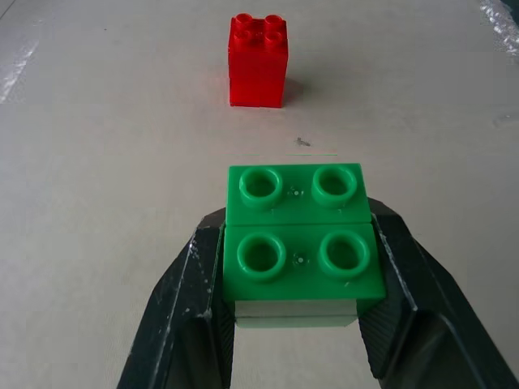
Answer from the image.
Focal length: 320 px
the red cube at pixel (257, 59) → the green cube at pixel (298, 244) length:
110 mm.
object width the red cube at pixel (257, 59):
27 mm.
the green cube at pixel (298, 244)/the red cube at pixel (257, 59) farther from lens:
The red cube.
